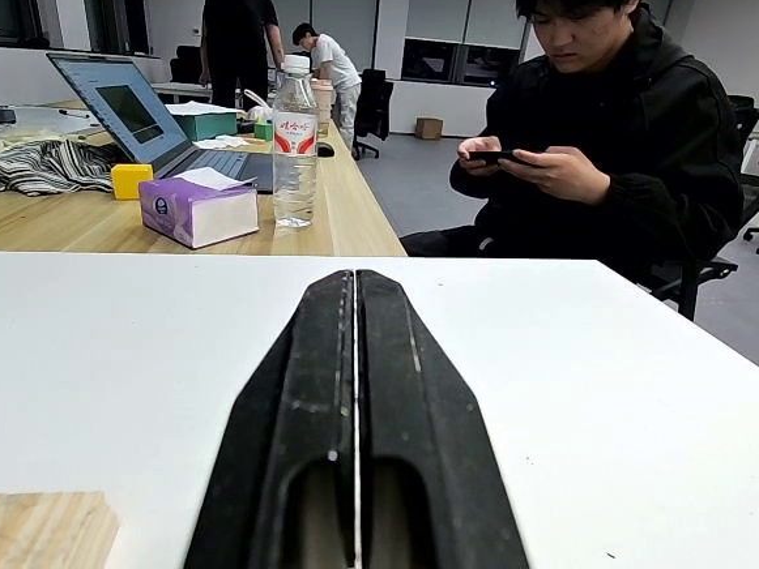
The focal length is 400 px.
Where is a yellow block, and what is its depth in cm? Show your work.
Location: (127, 176)
Edge pixels: (132, 165), (132, 199)
Apparent size = 199 − 165 = 34 px
Physical size ≈ 5.3 cm
Depth = focal length × physical size ÷ apparent size = 400 × 5.3 ÷ 34 = 62.4 cm
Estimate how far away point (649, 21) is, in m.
0.748
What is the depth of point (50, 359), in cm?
28.5
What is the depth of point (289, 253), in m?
0.508
